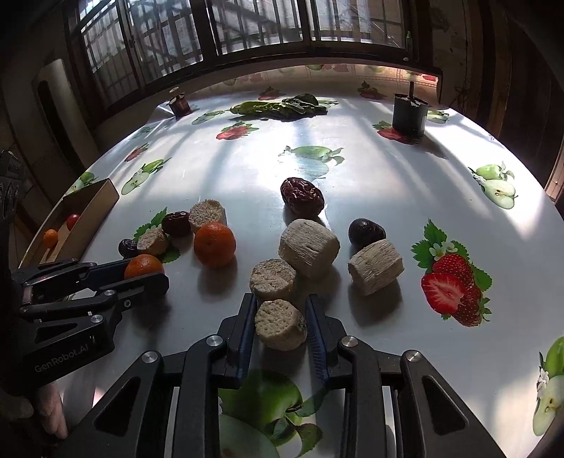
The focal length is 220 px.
Q1. Give the depth of the point at column 382, row 207 relative to the camera.
A1. ~173mm

Q2. The point at column 172, row 81 farther than the point at column 238, row 153 by?
A2. ~804mm

Q3. How far away from the viewer does the point at column 318, row 346 sit?
A3. ~82mm

Q4. distance from camera to the point at column 304, row 190?
A4. ~162mm

